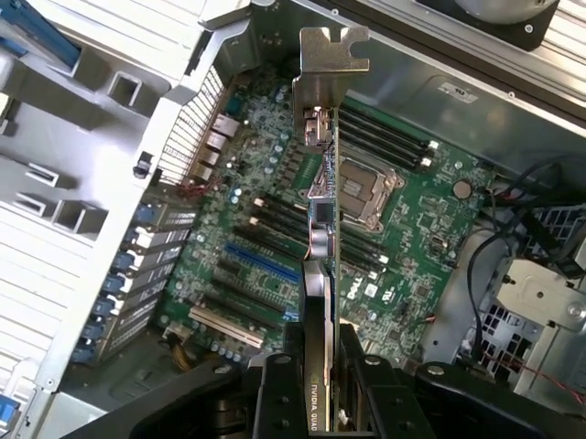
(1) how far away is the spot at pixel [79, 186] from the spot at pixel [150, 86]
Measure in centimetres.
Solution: ~14.2 cm
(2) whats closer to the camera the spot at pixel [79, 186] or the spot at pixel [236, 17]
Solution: the spot at pixel [236, 17]
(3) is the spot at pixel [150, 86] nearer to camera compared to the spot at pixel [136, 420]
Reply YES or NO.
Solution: NO
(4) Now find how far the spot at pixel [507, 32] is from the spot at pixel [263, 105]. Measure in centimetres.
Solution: ~30.2 cm
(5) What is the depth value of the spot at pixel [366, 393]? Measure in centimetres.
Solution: ~9.5 cm
